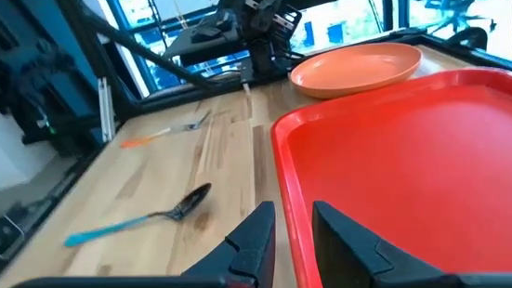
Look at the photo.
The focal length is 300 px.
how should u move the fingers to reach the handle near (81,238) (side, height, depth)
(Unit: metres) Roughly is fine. left 0.25, down 0.17, forward 0.23
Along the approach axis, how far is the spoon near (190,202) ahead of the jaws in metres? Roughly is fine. 0.23
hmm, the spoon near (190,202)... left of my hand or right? left
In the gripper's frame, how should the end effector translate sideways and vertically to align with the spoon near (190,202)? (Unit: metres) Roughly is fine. left 0.10, down 0.12
